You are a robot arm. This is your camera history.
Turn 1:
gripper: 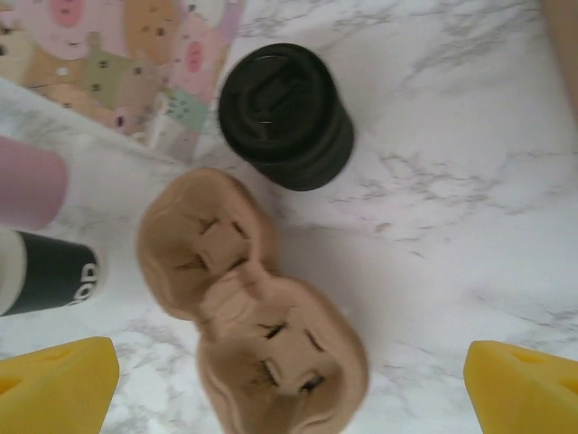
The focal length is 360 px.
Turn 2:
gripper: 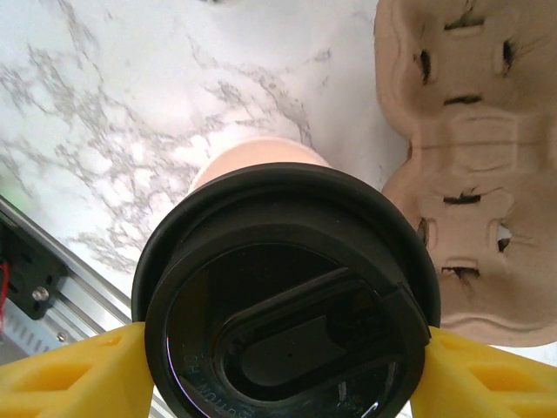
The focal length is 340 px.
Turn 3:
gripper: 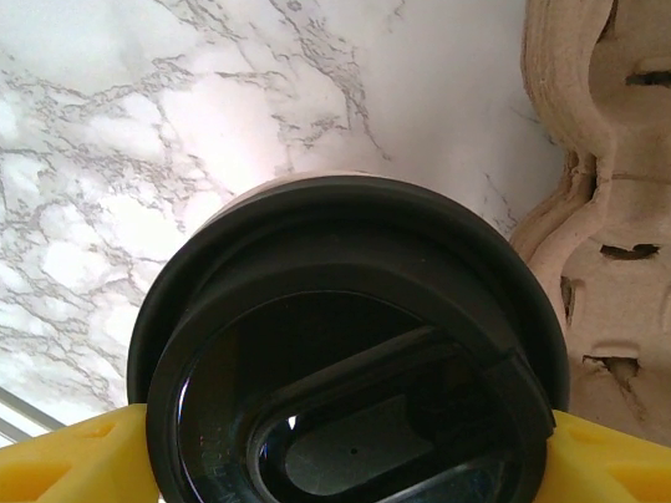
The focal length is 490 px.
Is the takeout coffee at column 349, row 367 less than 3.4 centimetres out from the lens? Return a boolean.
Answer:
false
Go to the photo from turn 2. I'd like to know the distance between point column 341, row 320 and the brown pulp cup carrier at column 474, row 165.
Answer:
14.0 centimetres
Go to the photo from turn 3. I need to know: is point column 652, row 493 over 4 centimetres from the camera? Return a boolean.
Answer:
true
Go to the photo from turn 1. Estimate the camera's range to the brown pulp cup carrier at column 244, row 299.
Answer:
24.5 centimetres
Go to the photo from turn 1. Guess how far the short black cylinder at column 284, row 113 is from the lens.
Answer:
23.7 centimetres
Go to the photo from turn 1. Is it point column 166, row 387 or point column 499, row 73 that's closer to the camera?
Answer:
point column 499, row 73
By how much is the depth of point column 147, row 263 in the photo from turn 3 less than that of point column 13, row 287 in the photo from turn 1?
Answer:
6.8 centimetres
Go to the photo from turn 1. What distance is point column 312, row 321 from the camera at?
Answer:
22.4 centimetres
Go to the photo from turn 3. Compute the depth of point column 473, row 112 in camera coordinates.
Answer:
20.1 centimetres
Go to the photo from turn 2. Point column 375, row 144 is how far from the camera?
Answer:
25.5 centimetres
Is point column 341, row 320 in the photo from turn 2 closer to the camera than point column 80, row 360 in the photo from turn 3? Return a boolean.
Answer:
true
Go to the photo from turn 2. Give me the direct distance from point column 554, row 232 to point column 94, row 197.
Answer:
35.6 centimetres
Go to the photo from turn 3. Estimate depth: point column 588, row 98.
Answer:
13.4 centimetres
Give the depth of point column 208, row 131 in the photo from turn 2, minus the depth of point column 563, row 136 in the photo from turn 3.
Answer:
14.1 centimetres
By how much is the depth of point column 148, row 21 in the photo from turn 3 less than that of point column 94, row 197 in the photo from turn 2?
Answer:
13.0 centimetres
